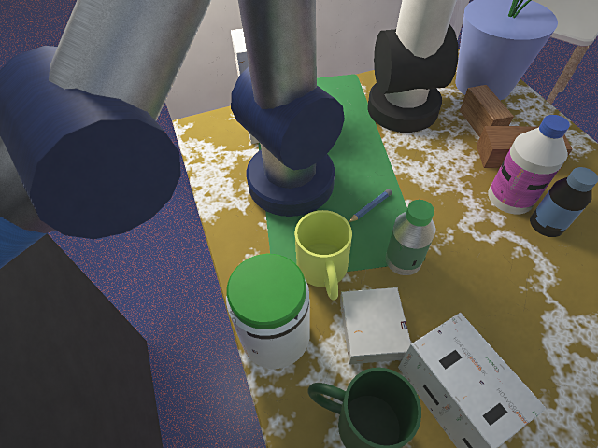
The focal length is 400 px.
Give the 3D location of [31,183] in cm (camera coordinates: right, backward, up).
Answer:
(-16.6, -25.1, 2.5)

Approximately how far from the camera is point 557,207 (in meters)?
0.53

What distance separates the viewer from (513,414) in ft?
1.21

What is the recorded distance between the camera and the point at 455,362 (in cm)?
39.7

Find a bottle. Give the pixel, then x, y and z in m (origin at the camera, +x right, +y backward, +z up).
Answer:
(563,203), at (0.341, -0.521, 0.027)

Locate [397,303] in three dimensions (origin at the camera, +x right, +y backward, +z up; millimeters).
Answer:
(119, -488, -96)

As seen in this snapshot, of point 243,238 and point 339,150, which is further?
point 339,150

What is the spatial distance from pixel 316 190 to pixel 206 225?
17.1 centimetres

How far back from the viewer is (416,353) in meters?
0.41

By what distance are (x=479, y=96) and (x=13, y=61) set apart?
0.65m

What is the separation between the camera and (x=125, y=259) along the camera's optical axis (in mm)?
1573

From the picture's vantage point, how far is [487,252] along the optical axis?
561mm

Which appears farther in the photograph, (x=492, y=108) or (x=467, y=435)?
(x=492, y=108)

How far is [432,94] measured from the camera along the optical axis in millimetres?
714

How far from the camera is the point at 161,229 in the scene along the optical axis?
1654 mm

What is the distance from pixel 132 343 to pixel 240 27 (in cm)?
93.2

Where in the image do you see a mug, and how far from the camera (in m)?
[373, 409], 0.442 m

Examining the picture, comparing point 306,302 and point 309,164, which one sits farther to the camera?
point 309,164

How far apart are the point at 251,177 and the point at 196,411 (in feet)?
3.07

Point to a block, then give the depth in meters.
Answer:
(484, 109), 0.667 meters
